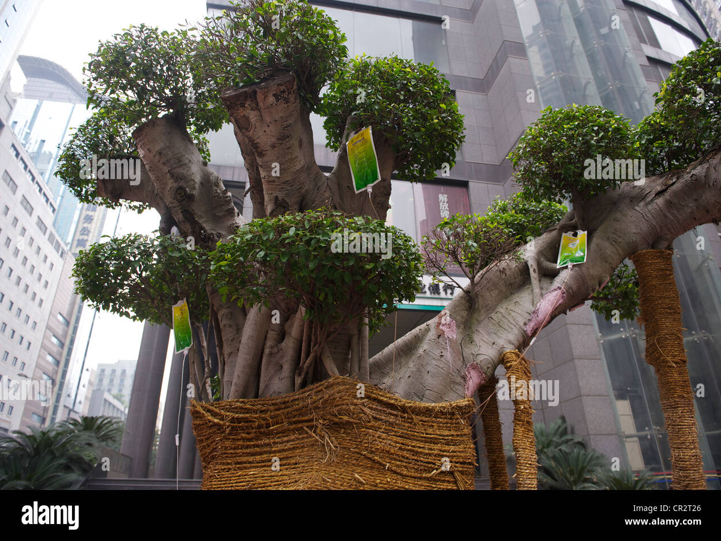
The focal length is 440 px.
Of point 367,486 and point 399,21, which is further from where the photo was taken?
point 399,21

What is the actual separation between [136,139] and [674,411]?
19.7ft

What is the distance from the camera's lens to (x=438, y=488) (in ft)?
10.9

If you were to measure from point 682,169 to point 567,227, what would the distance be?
131 centimetres

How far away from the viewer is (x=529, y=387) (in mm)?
3882

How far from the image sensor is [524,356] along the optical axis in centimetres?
420

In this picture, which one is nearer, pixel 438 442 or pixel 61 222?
pixel 438 442

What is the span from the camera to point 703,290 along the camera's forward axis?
10.6 metres

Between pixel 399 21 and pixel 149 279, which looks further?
pixel 399 21

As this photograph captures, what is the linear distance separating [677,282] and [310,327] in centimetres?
1077

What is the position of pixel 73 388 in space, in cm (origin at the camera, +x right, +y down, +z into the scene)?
(-3267, 1340, 5038)

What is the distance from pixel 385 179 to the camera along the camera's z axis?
4.62 meters

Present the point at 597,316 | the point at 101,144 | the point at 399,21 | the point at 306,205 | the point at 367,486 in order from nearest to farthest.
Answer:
1. the point at 367,486
2. the point at 306,205
3. the point at 101,144
4. the point at 597,316
5. the point at 399,21

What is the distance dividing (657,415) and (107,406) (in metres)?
76.0

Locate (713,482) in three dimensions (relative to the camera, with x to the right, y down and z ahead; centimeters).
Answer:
(711, 426, 888)

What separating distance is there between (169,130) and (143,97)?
0.52 metres

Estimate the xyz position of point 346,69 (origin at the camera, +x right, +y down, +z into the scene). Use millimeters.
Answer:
(-148, -2103, 4625)

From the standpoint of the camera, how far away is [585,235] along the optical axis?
178 inches

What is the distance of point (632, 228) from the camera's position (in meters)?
4.81

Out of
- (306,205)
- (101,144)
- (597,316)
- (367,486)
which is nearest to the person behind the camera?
(367,486)

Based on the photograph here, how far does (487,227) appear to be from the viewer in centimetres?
471

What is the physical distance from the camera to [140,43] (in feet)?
15.4

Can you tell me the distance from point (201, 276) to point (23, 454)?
8.85 metres
